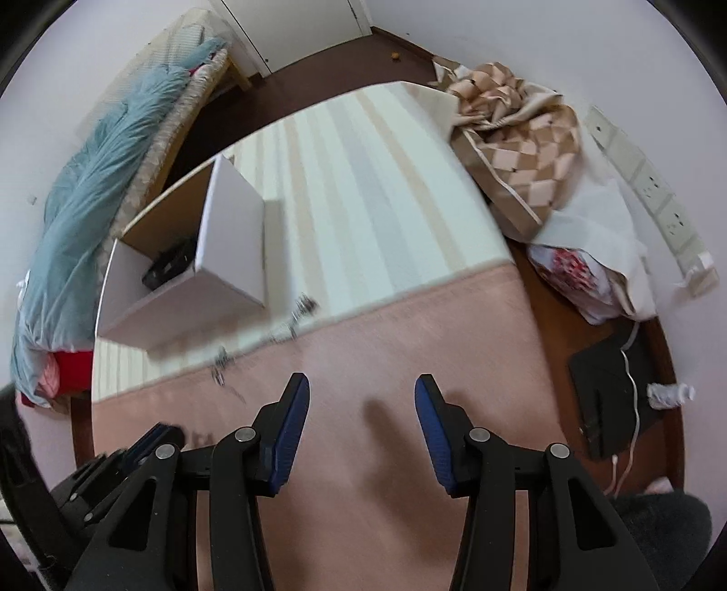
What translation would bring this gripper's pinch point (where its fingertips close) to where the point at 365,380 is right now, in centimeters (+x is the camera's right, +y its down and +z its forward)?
(0.1, 0.7, 3.8)

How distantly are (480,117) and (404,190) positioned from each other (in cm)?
50.8

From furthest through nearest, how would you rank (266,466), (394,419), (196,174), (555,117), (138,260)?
1. (555,117)
2. (138,260)
3. (196,174)
4. (394,419)
5. (266,466)

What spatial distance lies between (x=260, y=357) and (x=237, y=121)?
1.79m

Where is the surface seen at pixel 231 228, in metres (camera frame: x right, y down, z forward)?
(-0.096, -0.059, 0.185)

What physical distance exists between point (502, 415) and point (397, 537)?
0.319ft

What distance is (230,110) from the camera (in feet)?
4.81

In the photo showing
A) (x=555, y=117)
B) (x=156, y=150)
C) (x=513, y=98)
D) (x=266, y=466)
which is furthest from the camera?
(x=156, y=150)

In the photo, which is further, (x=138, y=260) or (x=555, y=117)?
(x=555, y=117)

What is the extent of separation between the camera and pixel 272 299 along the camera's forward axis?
0.681 ft

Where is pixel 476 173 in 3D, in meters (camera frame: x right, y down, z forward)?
(0.244, -0.287, 0.509)

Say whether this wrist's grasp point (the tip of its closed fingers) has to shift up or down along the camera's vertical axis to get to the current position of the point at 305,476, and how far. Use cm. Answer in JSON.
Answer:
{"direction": "down", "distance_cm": 7.2}

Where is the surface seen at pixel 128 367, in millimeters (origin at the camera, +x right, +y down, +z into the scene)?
(-287, 72, 251)

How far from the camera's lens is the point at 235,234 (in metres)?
0.19

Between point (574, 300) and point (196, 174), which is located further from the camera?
point (574, 300)

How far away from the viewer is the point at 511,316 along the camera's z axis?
0.15 meters

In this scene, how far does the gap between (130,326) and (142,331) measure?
0.02 metres

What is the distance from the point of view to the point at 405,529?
12.8cm

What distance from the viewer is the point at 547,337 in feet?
1.69

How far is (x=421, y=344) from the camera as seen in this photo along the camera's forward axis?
16.4 centimetres

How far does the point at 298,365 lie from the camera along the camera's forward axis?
0.603 ft

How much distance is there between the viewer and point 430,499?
13.2 centimetres

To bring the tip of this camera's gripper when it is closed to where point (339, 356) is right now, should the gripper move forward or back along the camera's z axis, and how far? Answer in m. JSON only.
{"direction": "forward", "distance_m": 0.048}

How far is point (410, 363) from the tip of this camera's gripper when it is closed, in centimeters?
4.4

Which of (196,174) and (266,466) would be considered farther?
(196,174)

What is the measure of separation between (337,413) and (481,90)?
2.282ft

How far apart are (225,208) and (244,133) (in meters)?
1.46
